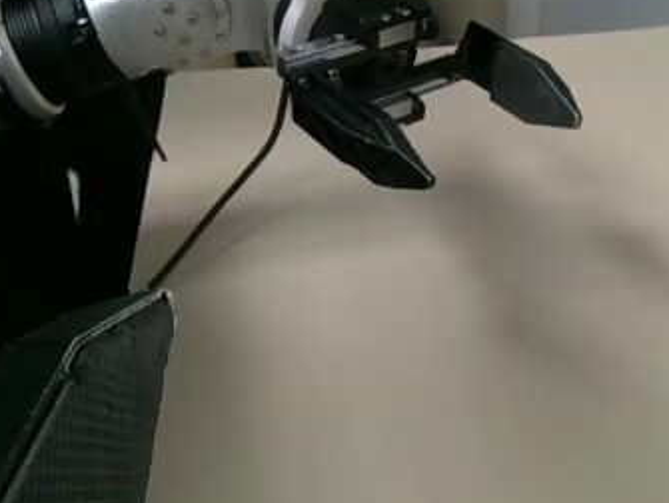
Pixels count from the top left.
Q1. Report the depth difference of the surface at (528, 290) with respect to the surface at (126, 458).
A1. 13.0 inches

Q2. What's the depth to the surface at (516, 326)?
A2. 15.3 inches

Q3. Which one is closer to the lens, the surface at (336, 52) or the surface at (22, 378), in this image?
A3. the surface at (22, 378)

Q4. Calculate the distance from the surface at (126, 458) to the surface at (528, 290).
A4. 13.9 inches

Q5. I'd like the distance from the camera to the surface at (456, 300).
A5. 16.2 inches

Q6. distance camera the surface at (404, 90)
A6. 14.5 inches

